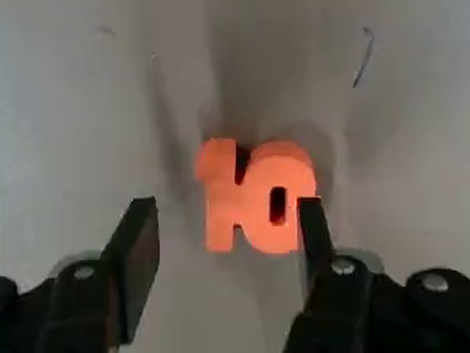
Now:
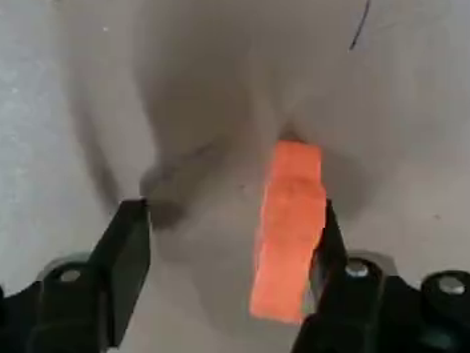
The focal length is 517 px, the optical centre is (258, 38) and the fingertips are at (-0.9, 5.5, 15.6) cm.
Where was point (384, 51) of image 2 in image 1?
[382, 90]
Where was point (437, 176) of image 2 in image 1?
[424, 199]
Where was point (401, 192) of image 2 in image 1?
[394, 211]
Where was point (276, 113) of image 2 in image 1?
[292, 137]
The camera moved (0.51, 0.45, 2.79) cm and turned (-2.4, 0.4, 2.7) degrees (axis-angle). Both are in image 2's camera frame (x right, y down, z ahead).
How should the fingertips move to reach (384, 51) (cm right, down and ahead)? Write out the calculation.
In image 1: (382, 90)
Lens distortion: small
Corrected for the turn = (382, 90) rotated by (2.4, -0.4, -2.7) degrees = (380, 62)
Shift in y = 62 - 51 = 11 px
Pixels from centre = 62 - 38 = 24 px
Depth = (focal length · move down - pixels from centre · move ahead) / shift = (517 · 0.45 - 24 · 2.79) / 11 = (232.65 - 66.96) / 11 = 165.69 / 11 = 15.1 cm
Right of the camera = (x - centre x) · depth / focal length = (384 - 258) · 15.1 / 517 = 3.7 cm
Down from the camera = (y - centre y) · depth / focal length = (51 - 38) · 15.1 / 517 = 0.4 cm
Offset = (right, down, depth) - fingertips = (3.7, 0.4, 15.1) - (-0.9, 5.5, 15.6) = (4.6, -5.1, -0.5) cm
Between the fingers? no
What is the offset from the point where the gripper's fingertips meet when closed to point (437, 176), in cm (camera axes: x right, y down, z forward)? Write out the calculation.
In image 1: (424, 199)
Lens distortion: small
Corrected for the turn = (424, 199) rotated by (2.4, -0.4, -2.7) degrees = (425, 167)
Shift in x = 425 - 437 = -12 px
Pixels from centre = 425 - 258 = 167 px
Depth = (focal length · move right - pixels from centre · move ahead) / shift = (517 · 0.51 - 167 · 2.79) / (-12) = (263.67 - 465.93) / (-12) = -202.26 / (-12) = 16.9 cm
Right of the camera = (x - centre x) · depth / focal length = (437 - 258) · 16.9 / 517 = 5.9 cm
Down from the camera = (y - centre y) · depth / focal length = (176 - 38) · 16.9 / 517 = 4.5 cm
Offset = (right, down, depth) - fingertips = (5.9, 4.5, 16.9) - (-0.9, 5.5, 15.6) = (6.8, -1.0, 1.3) cm
Between the fingers? no
